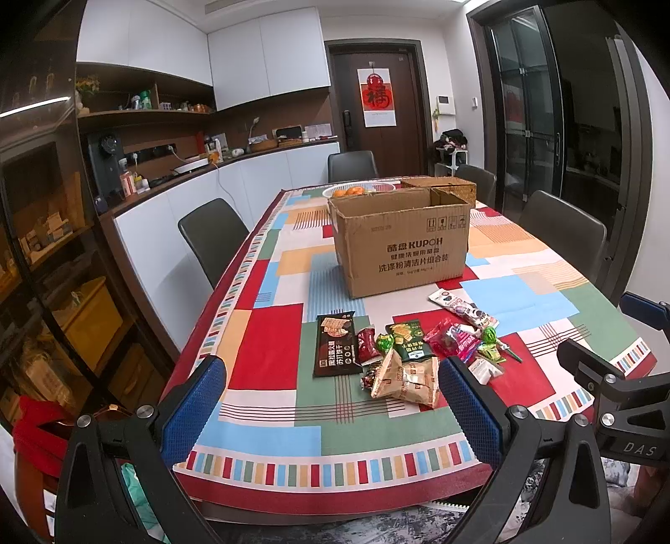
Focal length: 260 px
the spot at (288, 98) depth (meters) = 1.93
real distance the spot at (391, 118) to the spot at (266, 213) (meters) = 2.08
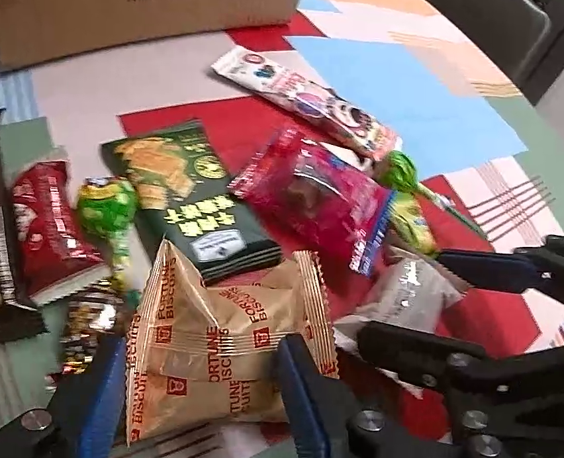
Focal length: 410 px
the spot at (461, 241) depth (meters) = 0.24
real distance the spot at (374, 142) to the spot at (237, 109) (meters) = 0.09
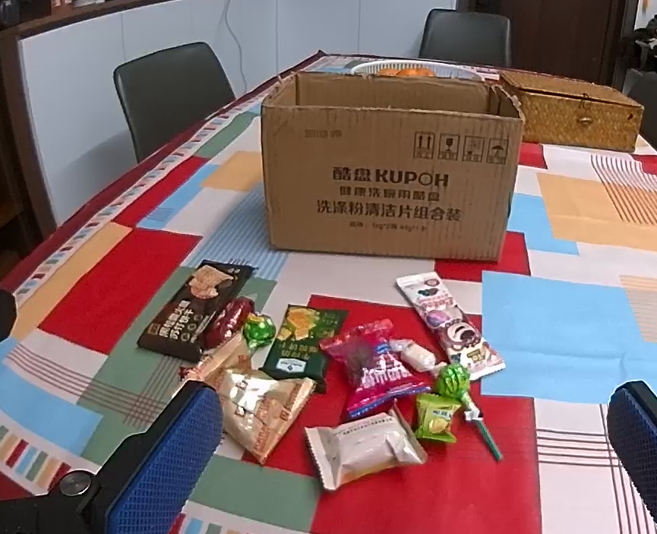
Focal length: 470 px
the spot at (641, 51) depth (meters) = 1.86
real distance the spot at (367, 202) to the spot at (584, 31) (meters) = 2.55
